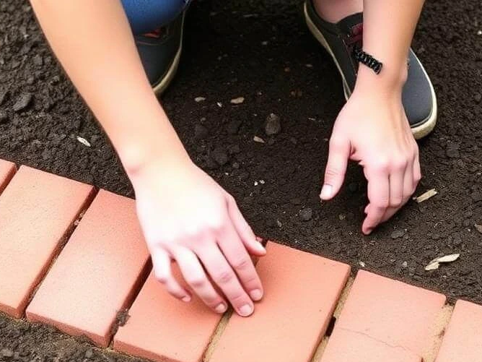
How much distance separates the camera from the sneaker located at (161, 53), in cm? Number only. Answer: 159.5
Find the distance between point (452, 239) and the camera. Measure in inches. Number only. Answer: 57.5
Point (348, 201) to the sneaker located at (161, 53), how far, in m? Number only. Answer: 0.325
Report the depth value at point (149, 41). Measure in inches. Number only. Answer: 62.8
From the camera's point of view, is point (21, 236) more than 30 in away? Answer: yes
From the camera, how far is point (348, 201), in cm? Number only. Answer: 150.0
